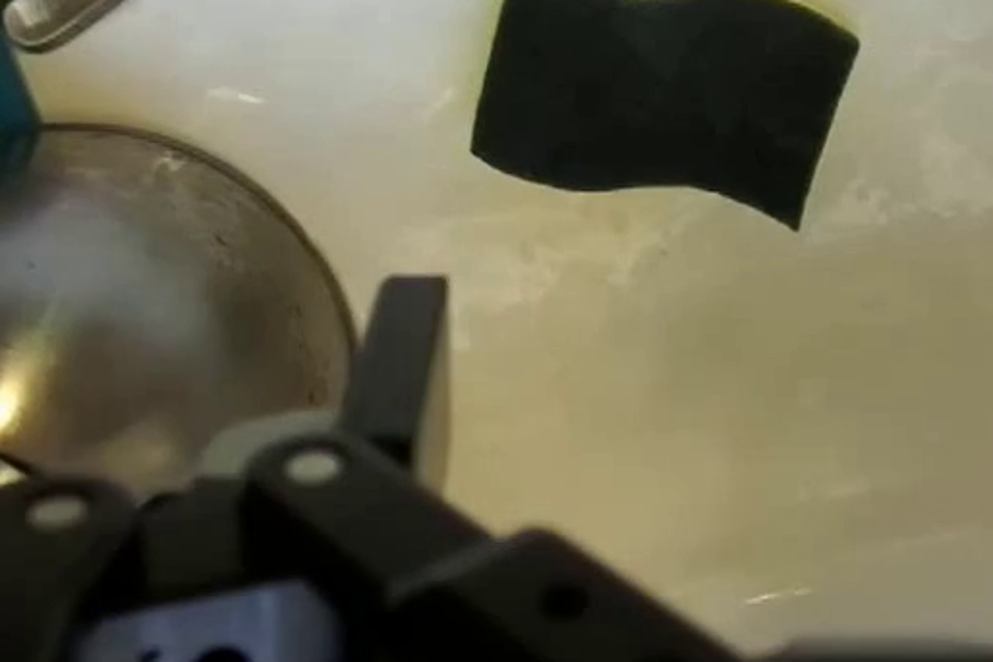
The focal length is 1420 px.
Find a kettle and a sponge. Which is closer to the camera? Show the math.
Kettle: at (64, 311), depth ≈ 41.1 cm
Sponge: at (675, 85), depth ≈ 46.5 cm
Comparison: 41.1 < 46.5
Closer: kettle
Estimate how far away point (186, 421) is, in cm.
41.3
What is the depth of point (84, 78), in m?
0.493
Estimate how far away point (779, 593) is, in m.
0.531
